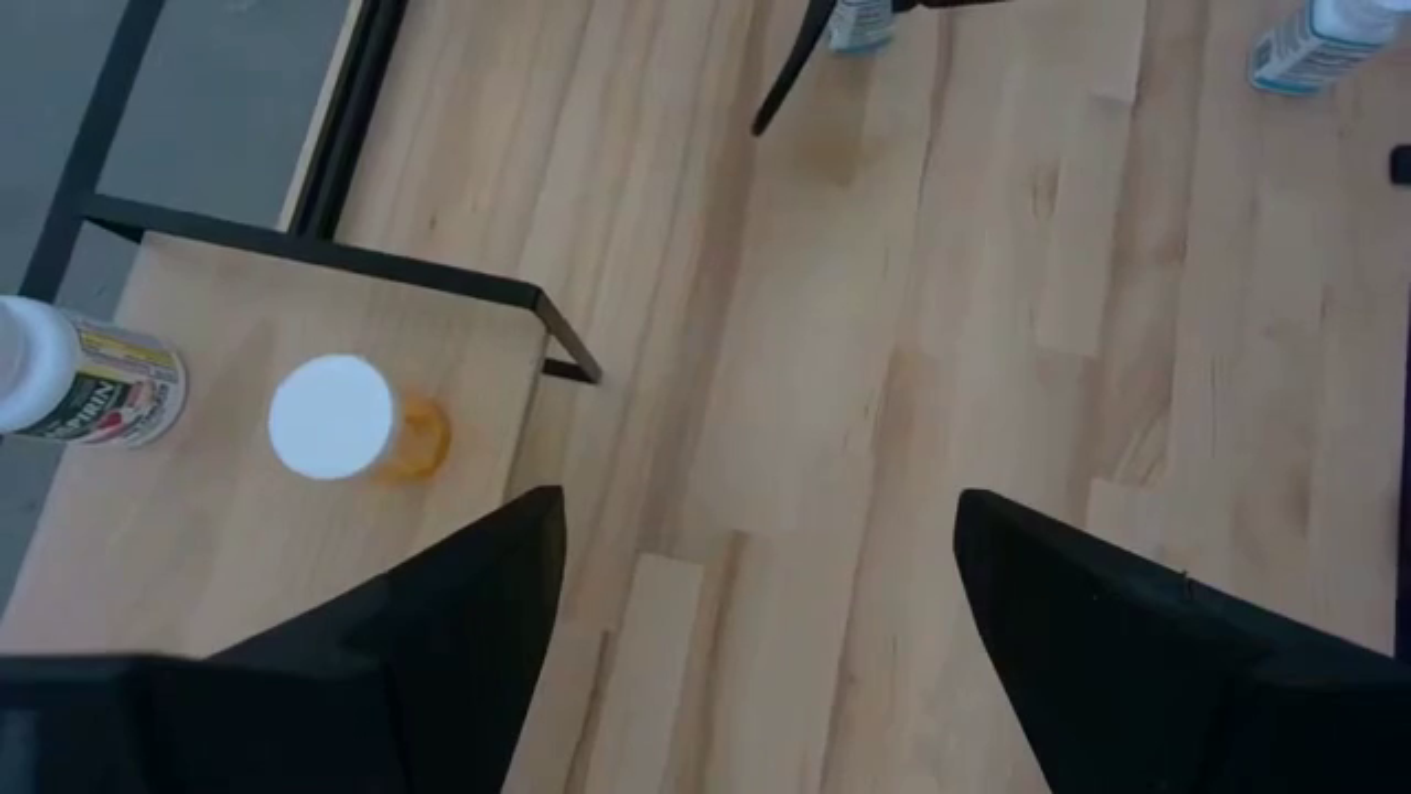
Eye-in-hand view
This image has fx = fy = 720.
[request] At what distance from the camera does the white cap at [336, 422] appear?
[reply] 24.8 centimetres.
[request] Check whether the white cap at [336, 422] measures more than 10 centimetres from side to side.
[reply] No.
